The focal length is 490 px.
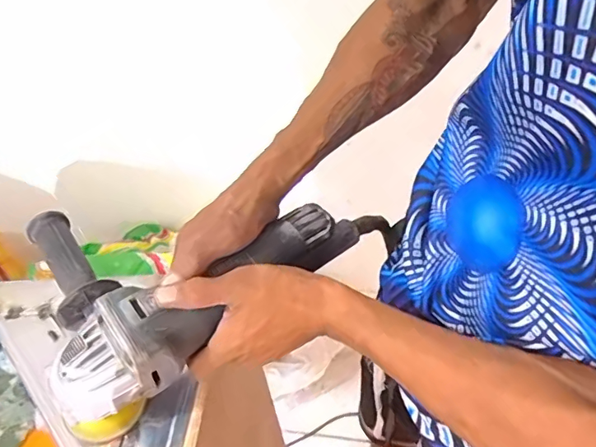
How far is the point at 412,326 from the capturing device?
334mm

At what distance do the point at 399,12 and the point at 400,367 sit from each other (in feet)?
0.903

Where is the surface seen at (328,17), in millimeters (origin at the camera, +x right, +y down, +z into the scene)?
(98, -677, 1603)

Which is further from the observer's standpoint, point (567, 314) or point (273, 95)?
point (273, 95)

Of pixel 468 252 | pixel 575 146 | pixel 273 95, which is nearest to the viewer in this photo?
pixel 575 146

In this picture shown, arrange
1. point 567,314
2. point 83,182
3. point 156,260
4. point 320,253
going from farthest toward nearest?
point 83,182 → point 156,260 → point 320,253 → point 567,314

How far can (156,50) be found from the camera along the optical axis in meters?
1.302

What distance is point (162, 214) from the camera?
5.729ft

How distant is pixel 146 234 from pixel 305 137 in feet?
3.556

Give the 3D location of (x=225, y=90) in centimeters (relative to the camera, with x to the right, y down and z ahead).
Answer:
(-23.5, -42.8, 155.7)

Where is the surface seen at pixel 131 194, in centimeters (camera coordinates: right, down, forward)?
(-55.2, -9.5, 160.2)

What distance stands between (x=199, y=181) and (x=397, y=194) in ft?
2.541

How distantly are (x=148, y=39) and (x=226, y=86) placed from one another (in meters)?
0.346

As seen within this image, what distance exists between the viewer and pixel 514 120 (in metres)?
0.294

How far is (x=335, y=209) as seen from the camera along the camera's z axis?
4.153 feet

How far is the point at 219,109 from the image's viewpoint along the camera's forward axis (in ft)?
5.300

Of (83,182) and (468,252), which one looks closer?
(468,252)

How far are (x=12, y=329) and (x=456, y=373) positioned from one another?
1.343 ft

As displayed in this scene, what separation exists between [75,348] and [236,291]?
0.400ft

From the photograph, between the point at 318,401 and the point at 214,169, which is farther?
the point at 214,169

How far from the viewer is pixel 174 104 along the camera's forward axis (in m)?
1.489

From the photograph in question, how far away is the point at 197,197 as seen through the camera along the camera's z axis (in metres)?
1.804

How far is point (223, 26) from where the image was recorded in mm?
1363
